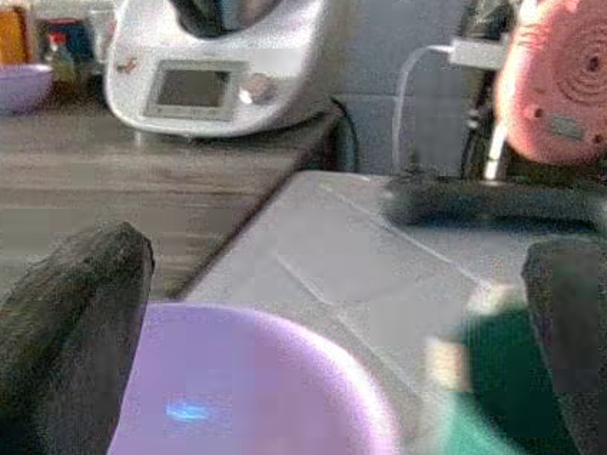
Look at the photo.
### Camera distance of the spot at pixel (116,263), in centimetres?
8.1 centimetres

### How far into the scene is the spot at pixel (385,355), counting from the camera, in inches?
12.2 inches

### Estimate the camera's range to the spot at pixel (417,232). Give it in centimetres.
47.2 centimetres

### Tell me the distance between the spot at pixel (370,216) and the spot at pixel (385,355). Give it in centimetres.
20.9 centimetres

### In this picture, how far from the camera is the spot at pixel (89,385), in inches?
2.8 inches

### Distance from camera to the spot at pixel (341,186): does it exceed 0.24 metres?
yes

